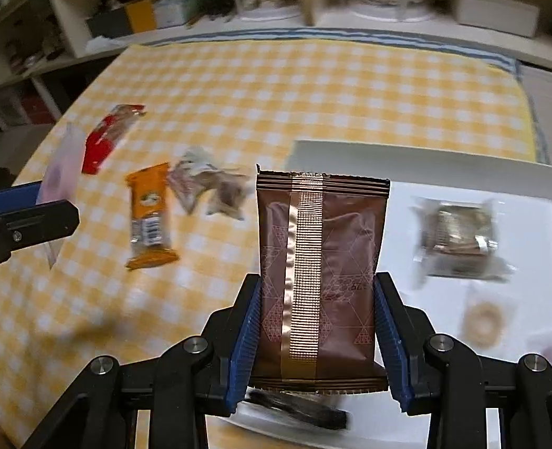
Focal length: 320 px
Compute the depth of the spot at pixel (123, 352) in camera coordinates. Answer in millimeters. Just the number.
277
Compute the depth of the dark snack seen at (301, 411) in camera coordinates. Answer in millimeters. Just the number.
215
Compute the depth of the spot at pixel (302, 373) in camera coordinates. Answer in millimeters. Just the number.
101
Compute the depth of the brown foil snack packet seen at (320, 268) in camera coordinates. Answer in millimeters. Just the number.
106
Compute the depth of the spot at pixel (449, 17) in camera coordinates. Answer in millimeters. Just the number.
457
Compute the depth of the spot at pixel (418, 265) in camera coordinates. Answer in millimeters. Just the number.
266
